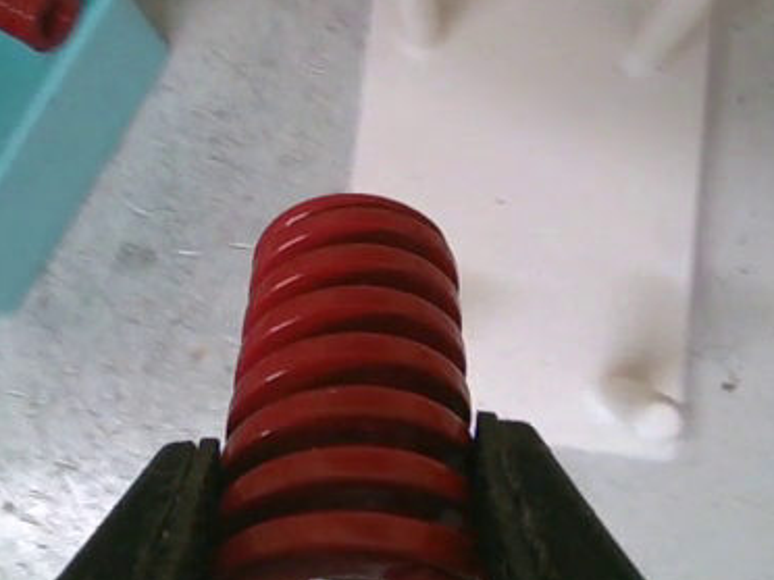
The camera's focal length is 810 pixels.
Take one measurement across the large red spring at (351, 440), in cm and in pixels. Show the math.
Actual size: about 2.7 cm
Endpoints: (227, 440), (469, 440)
Apparent size = 469 - 227 = 242 px
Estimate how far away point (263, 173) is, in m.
0.32
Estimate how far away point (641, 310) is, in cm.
27.5
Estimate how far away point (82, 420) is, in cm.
31.5
